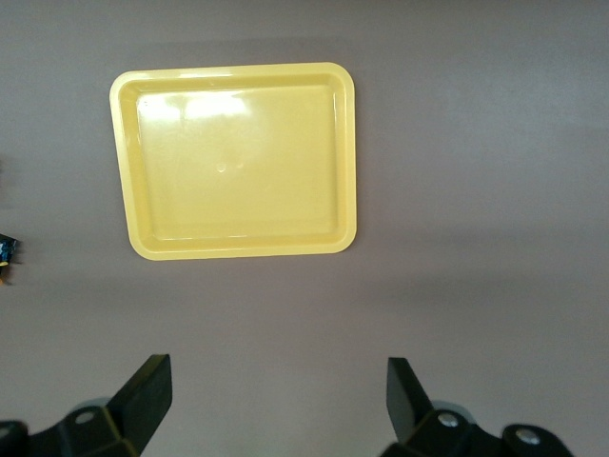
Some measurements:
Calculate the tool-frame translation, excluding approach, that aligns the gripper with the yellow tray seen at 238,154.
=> The gripper should go 0.087 metres to the left and 0.126 metres up.
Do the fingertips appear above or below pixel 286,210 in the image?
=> The fingertips appear below pixel 286,210 in the image.
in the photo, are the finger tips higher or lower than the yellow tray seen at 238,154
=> The finger tips are lower in the photo.
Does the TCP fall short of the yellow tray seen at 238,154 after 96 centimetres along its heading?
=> no
